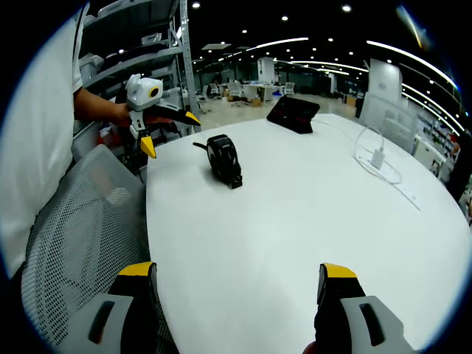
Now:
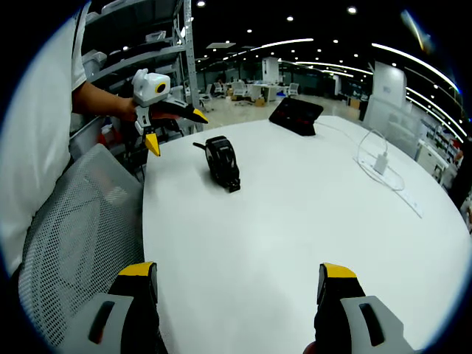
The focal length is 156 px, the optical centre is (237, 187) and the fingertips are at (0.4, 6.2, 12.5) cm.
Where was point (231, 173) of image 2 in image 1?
[233, 170]
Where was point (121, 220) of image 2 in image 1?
[123, 220]
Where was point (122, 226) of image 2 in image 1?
[124, 226]
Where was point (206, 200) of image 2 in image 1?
[208, 197]
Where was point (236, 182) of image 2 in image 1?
[238, 179]
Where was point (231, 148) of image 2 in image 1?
[233, 146]
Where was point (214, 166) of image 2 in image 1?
[216, 163]
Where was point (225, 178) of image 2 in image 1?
[227, 175]
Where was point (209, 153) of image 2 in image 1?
[211, 150]
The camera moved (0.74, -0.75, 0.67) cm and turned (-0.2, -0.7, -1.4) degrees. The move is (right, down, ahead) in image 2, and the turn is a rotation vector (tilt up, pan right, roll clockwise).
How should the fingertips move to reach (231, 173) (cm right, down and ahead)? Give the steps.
Match in image 1: (233, 170)
Lens distortion: small
With the camera's turn undone = (233, 170) rotated by (0.2, 0.7, 1.4) degrees = (235, 169)
Parallax in x = 235 − 231 = 4 px, too small to triangulate
Estimated depth ≈ 29.9 cm
Right of the camera = (x − centre x) × depth ÷ focal length = (231 − 237) × 29.9 ÷ 156 = -1.1 cm
Down from the camera = (y − centre y) × depth ÷ focal length = (173 − 187) × 29.9 ÷ 156 = -2.7 cm
From the fingertips = (right, down, depth) − fingertips = (-1.1, -2.7, 29.9) − (0.4, 6.2, 12.5) = (-1.5, -8.9, 17.4) cm
Between the fingers? no
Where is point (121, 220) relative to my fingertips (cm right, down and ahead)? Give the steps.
Match in image 1: (123, 220)
Lens distortion: too large to triangulate
Estimated depth ≈ 23.6 cm
Right of the camera ≈ -22.6 cm
Down from the camera ≈ 6.5 cm
From the fingertips = (right, down, depth) − fingertips = (-22.6, 6.5, 23.6) − (0.4, 6.2, 12.5) = (-23.0, 0.3, 11.1) cm
Between the fingers? no
